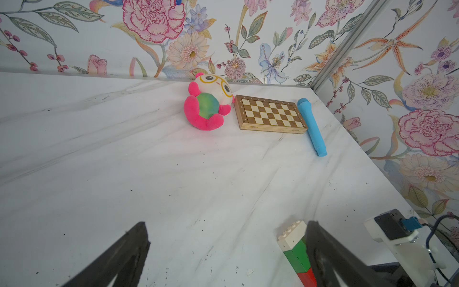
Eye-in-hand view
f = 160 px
**Gripper needs to go left or right to reach the red lego brick @ [306, 277]?**
right

**Gripper needs to go left or right to reach the lime green brick @ [297, 256]?**
right

**Still short of the red lego brick @ [306, 277] after the jaws advance 4 cm straight ahead? Write 1 for yes and 0 for no.**
1

**how much further forward from the jaw tips to the lime green brick @ [297, 256]**
roughly 11.7 cm

